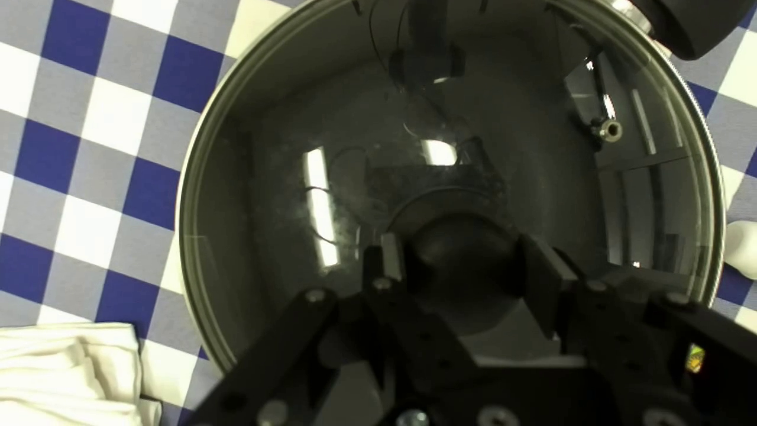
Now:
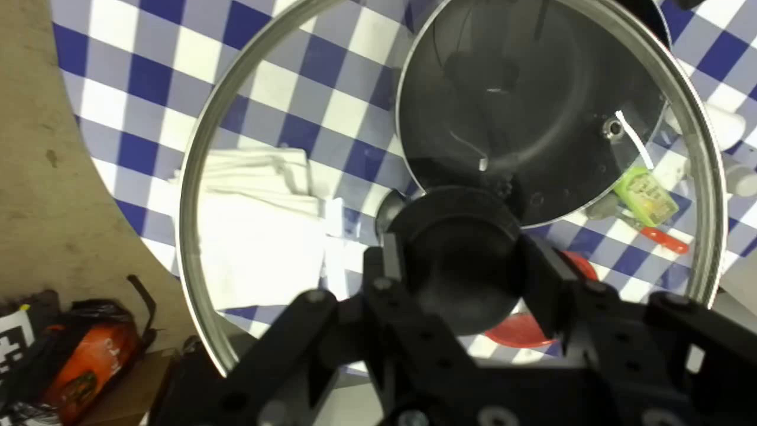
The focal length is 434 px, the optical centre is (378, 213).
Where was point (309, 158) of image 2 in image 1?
[142, 338]
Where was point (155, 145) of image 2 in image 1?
out of view
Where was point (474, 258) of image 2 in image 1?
moved
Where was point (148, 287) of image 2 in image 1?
out of view
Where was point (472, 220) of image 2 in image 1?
moved
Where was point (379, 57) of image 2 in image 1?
hidden
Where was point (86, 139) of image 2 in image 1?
out of view
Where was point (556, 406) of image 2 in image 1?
on the gripper
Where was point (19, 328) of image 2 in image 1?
out of view
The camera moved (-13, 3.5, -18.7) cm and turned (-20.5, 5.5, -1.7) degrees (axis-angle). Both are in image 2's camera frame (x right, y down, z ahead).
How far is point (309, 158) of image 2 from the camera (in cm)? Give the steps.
Match in image 1: (142, 338)
Lens distortion: small
Without the rotation = (142, 338) rotated by (20.5, -5.5, 1.7) degrees = (93, 174)
Parallax in x = 93 - 309 = -216 px
Pixels from centre = 93 - 378 = -285 px
Depth = (focal length * move right - pixels from centre * move ahead) / parallax = (434 * (-13) - (-285) * (-18.7)) / (-216) = (-5642 - 5329.5) / (-216) = -10971.5 / (-216) = 50.8 cm
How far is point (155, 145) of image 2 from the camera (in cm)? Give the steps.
Match in image 1: out of view, so can't triangulate
Depth ~ 49.2 cm
